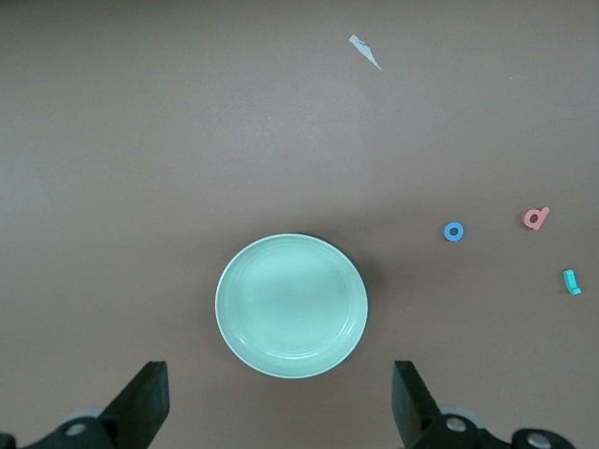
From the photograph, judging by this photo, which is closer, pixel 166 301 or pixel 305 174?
pixel 305 174

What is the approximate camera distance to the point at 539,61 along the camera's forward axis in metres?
0.457

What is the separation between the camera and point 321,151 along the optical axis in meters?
0.486

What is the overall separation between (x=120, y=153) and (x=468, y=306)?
0.505 meters

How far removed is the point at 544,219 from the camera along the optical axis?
485mm

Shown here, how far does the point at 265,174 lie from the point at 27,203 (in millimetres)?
324

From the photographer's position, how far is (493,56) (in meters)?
0.459

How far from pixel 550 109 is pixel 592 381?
37.7 cm

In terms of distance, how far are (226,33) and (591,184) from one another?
19.65 inches

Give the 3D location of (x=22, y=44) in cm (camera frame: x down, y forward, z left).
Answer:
(-22.6, 48.1, 34.8)

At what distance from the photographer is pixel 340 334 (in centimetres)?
50.9

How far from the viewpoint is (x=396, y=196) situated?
1.609 ft

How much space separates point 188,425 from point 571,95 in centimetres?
68.1

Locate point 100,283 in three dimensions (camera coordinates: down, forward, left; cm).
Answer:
(8.2, 52.6, 27.4)

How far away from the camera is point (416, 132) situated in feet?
1.565

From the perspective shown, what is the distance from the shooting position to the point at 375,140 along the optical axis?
0.481 m

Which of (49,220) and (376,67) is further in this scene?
(49,220)

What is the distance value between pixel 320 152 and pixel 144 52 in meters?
0.253

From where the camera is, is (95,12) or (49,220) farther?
(49,220)

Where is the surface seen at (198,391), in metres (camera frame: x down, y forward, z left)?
(0.240, 0.545, 0.144)

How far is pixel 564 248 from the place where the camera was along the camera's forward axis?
49.0 centimetres
